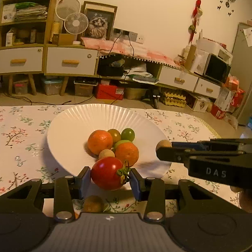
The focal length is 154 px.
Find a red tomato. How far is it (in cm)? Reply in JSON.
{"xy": [107, 173], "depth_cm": 13.9}
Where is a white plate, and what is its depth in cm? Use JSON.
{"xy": [77, 126], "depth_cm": 28.1}
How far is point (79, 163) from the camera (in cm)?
21.4
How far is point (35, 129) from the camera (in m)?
0.282
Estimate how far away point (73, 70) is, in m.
1.022
